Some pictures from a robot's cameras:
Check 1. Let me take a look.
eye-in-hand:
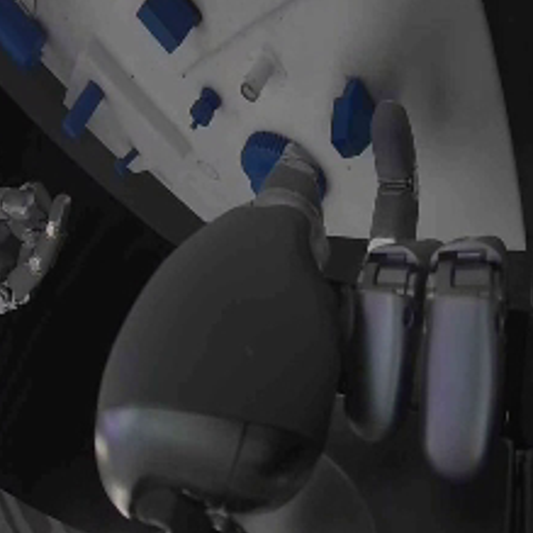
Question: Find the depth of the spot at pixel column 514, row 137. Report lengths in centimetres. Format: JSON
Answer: {"result_cm": 10.7}

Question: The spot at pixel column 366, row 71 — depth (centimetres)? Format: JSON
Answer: {"result_cm": 12.0}

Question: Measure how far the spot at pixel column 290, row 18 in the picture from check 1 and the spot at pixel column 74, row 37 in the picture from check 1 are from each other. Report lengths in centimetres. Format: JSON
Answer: {"result_cm": 20.6}

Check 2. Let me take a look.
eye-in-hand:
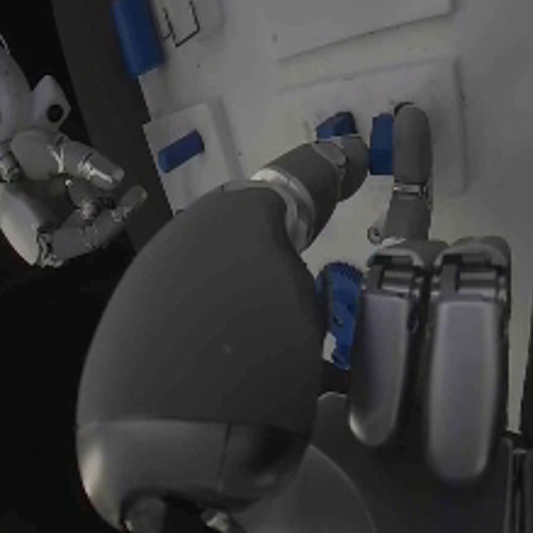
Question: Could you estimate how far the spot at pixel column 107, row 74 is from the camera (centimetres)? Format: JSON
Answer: {"result_cm": 42.8}

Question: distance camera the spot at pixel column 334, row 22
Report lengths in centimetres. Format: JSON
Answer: {"result_cm": 13.7}

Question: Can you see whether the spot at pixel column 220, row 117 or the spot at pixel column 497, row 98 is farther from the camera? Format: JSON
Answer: {"result": "spot at pixel column 220, row 117"}

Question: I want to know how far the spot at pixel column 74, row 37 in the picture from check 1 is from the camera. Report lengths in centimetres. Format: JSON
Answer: {"result_cm": 21.9}

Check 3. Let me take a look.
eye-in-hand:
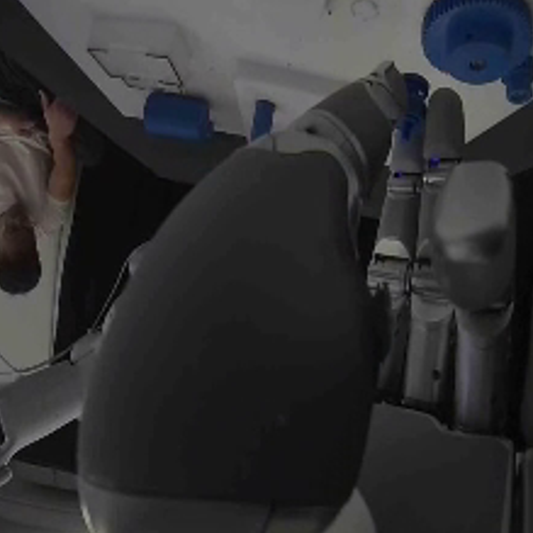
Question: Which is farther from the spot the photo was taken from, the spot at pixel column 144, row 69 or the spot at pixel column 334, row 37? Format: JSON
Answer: {"result": "spot at pixel column 144, row 69"}

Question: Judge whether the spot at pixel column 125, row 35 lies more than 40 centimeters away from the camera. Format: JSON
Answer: {"result": false}

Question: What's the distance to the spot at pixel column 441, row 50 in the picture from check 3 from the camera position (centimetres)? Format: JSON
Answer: {"result_cm": 13.8}

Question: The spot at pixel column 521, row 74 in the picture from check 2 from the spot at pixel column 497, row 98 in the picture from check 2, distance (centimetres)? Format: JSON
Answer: {"result_cm": 1.4}

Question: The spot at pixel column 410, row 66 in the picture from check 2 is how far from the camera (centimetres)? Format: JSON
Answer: {"result_cm": 12.1}

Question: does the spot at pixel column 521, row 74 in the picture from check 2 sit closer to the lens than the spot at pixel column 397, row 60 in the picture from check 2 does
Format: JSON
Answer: {"result": true}

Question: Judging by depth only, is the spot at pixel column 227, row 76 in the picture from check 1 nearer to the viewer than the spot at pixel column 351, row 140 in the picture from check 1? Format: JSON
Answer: {"result": false}

